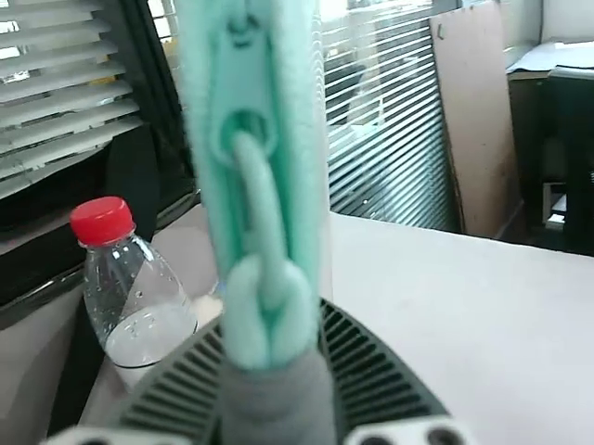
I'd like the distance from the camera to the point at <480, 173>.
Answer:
126.1 centimeters.
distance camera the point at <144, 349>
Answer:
25.5 centimeters.
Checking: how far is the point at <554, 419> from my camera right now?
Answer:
31.8 centimeters.
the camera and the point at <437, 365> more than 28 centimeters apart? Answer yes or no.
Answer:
Yes.
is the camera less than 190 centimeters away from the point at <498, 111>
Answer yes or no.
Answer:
Yes.
